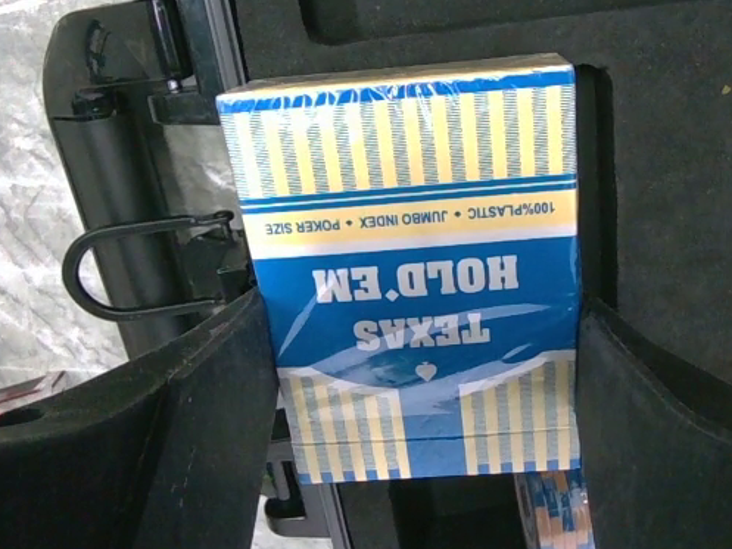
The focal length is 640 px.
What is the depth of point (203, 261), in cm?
17.3
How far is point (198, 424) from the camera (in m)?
0.094
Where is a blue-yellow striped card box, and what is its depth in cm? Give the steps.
Position in the image: (402, 167)
Edges: (259, 283), (576, 260)
Span in the image = sqrt((576 - 259)^2 + (283 - 260)^2) = 318 px
True span: about 6.3 cm
Distance = focal length * true span / span in the image = 640 * 6.3 / 318 = 12.7 cm
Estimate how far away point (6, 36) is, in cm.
17.2
